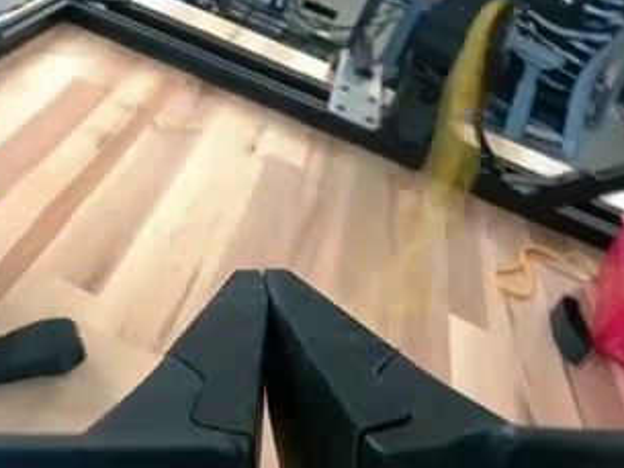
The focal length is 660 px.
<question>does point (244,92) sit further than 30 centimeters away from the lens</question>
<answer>yes</answer>
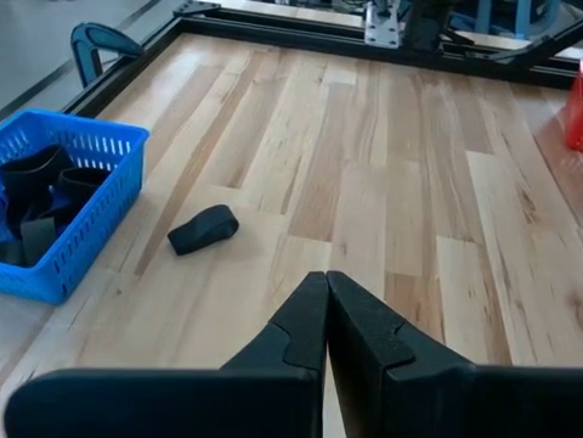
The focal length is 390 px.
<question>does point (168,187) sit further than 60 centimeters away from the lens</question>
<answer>no</answer>
